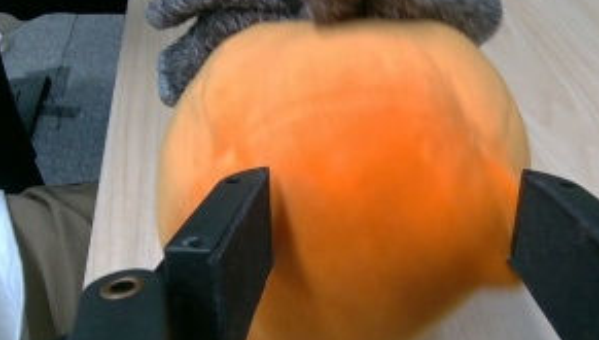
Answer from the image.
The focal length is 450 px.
The spot at pixel x=540, y=205 lies at roughly eight centimetres from the camera.
The spot at pixel x=412, y=104 lies at roughly twelve centimetres from the camera.
The spot at pixel x=425, y=151 lies at roughly nine centimetres from the camera.
The spot at pixel x=190, y=235 lies at roughly seven centimetres from the camera.
The spot at pixel x=560, y=99 lies at roughly twenty-four centimetres from the camera.
The spot at pixel x=350, y=149 lies at roughly ten centimetres from the camera.
The spot at pixel x=519, y=273 sits nine centimetres from the camera.
